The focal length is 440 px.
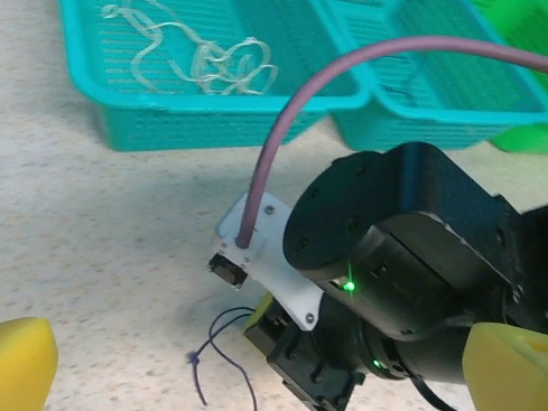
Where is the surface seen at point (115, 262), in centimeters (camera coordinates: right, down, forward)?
(-12.5, 4.5, 34.0)

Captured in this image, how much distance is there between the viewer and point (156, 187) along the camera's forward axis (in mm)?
389

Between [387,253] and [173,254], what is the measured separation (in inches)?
9.52

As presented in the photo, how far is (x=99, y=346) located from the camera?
305mm

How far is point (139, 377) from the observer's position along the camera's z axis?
0.30 meters

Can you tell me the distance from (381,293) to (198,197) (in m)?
0.27

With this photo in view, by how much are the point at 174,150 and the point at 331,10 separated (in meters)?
0.23

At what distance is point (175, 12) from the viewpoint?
1.719ft

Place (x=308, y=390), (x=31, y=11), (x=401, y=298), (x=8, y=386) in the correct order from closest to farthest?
(x=8, y=386), (x=401, y=298), (x=308, y=390), (x=31, y=11)

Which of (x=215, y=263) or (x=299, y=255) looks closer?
(x=299, y=255)

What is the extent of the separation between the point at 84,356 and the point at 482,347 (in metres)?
0.28

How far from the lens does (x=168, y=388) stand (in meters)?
0.31

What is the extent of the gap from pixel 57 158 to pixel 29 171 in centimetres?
2.6

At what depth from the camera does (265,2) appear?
51.9 centimetres

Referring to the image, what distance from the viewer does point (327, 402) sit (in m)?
0.26

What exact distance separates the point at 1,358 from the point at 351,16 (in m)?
0.70

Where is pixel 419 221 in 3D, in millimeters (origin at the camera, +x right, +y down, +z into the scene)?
(47, 5, 143)

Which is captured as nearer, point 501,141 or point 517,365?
point 517,365

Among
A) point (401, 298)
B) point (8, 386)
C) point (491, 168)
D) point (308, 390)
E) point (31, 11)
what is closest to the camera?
point (8, 386)

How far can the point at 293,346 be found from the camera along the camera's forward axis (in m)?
0.25

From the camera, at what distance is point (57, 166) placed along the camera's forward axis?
0.36 meters

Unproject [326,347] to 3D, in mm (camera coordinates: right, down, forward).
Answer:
(30, 80, 252)

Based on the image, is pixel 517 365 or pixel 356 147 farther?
pixel 356 147
